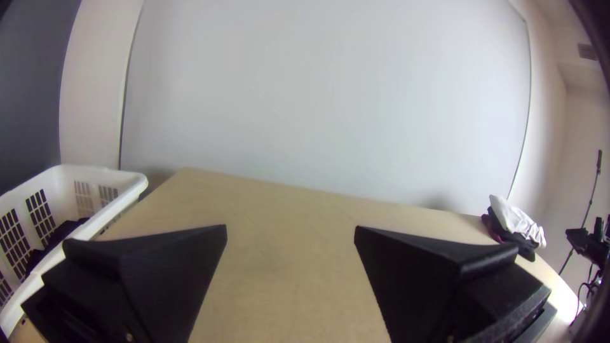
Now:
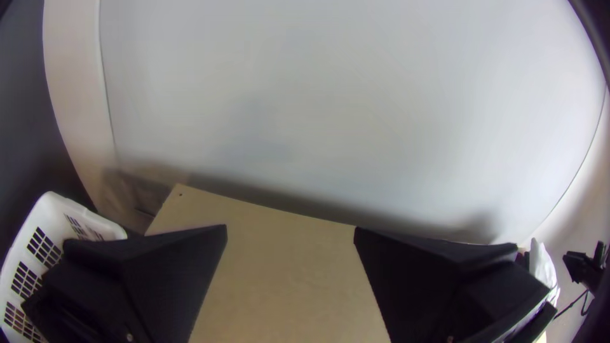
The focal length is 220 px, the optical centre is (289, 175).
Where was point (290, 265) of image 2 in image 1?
[276, 202]
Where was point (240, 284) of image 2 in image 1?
[239, 208]
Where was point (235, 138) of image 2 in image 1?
[229, 139]
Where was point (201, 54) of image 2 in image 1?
[212, 78]
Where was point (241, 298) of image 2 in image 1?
[241, 214]
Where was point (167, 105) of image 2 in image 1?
[180, 115]
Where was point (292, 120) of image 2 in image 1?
[270, 123]
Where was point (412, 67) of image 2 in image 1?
[344, 80]
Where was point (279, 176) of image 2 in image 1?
[260, 170]
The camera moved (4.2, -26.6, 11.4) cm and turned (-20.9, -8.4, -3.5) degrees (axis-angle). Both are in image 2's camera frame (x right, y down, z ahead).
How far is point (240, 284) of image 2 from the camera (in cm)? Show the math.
Match in image 1: (239, 208)
Lens distortion: too large to triangulate
Depth ≈ 30.7 cm
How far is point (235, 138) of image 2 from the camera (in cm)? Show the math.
Match in image 1: (229, 139)
Lens distortion: small
Without the rotation = (229, 139) rotated by (20.9, 8.4, 3.5) degrees = (262, 46)
Parallax in y = 46 − 138 = -92 px
Pixels from centre = 46 − 175 = -129 px
Depth = (focal length × move down − pixels from centre × move ahead) / parallax = (220 × (-26.6) − (-129) × 11.4) / (-92) = (-5852 − (-1470.6)) / (-92) = -4381.4 / (-92) = 47.6 cm
